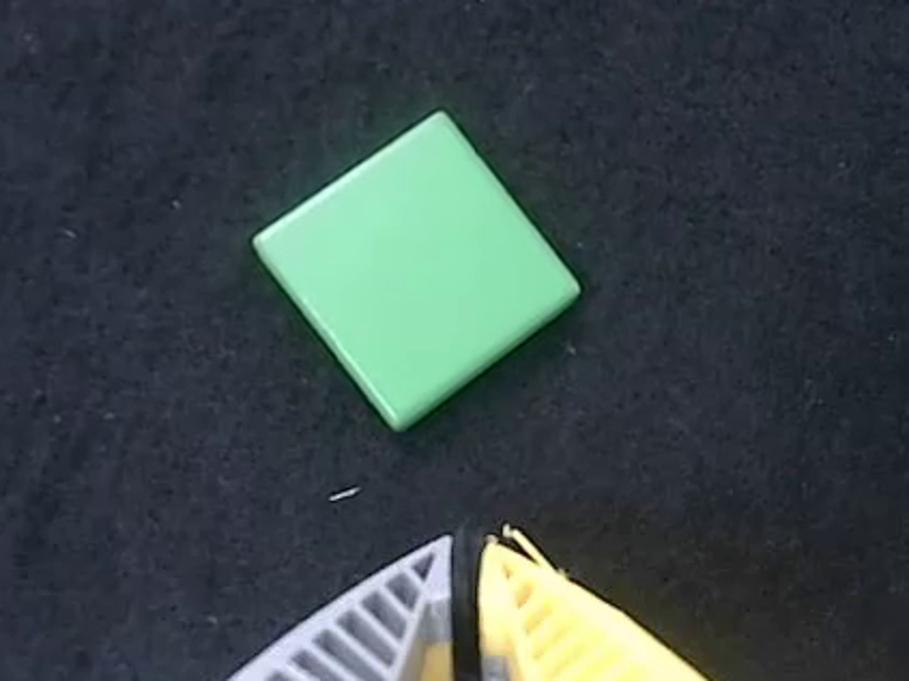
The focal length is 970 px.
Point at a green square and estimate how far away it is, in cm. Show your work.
Location: (413, 269)
Edges: (345, 174), (490, 364)
Apparent size = √((490 - 345)² + (364 - 174)²) = 239 px
True size ≈ 3.5 cm
Distance from the camera = focal length × true size / apparent size = 970 × 3.5 / 239 = 14.2 cm
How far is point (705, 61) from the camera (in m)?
0.160
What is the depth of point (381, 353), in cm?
14.2
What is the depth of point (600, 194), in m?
0.156
